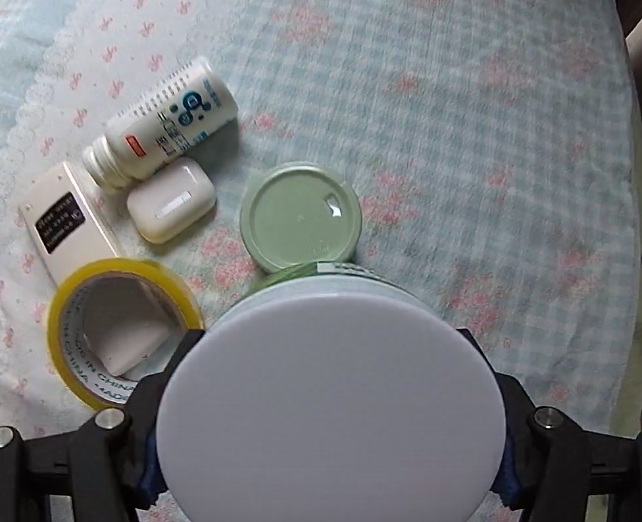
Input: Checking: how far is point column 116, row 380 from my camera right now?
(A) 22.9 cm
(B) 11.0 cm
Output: A
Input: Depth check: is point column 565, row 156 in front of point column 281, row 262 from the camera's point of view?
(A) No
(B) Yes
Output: A
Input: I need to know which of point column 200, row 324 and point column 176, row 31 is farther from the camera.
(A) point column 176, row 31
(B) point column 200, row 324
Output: A
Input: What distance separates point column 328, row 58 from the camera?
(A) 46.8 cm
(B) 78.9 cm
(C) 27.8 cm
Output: C
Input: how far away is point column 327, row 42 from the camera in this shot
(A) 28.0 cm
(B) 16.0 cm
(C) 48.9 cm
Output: A
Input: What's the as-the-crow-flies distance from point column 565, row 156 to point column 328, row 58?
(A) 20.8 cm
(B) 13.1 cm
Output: A
